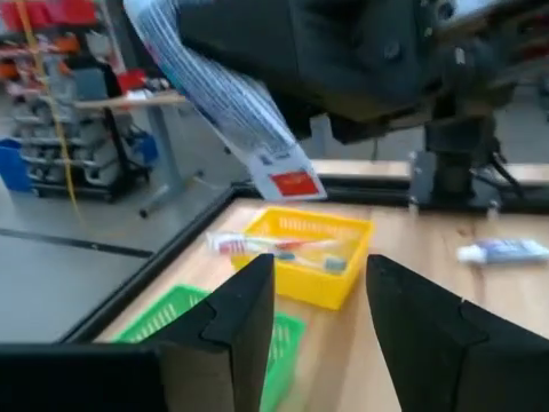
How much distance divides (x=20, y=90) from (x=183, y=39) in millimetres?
3559

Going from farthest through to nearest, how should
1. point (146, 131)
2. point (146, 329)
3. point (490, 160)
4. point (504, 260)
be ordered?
point (146, 131), point (490, 160), point (504, 260), point (146, 329)

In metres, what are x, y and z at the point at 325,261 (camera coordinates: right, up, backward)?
(0.060, -0.065, -0.434)

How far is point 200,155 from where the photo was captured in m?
3.757

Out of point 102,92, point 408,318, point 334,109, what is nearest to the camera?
point 408,318

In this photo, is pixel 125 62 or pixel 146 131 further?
pixel 146 131

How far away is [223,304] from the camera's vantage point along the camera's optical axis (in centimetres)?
7.5

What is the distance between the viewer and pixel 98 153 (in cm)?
293.3

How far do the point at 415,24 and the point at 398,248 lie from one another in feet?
1.290

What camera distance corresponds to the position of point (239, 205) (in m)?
0.657

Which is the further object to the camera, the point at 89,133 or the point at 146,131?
the point at 146,131

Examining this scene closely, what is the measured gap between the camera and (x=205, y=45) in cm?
10.8

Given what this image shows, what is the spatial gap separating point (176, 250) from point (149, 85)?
7.396 ft

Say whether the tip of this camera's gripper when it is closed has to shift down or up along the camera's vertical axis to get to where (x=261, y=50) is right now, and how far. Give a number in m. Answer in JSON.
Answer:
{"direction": "up", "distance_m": 0.068}

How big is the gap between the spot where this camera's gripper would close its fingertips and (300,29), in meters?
0.079

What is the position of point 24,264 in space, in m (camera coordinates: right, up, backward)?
(-1.523, -0.361, -2.297)

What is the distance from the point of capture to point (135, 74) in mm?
2586

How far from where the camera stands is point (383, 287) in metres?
0.088

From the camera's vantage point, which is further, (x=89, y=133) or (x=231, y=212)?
(x=89, y=133)

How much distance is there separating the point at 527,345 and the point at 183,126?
15.459ft

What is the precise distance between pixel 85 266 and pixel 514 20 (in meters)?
2.430

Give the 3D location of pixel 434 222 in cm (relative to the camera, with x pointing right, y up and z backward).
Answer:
(22.9, -2.4, -52.2)

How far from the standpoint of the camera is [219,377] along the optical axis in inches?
2.19

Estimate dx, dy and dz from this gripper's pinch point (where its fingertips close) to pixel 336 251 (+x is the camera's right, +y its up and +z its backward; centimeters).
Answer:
(6.2, -3.5, -34.1)

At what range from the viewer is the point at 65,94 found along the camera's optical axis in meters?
2.614

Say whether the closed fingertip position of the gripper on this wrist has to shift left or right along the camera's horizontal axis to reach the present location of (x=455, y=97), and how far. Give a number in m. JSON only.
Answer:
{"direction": "right", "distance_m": 0.079}

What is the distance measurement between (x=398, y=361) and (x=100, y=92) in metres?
2.795
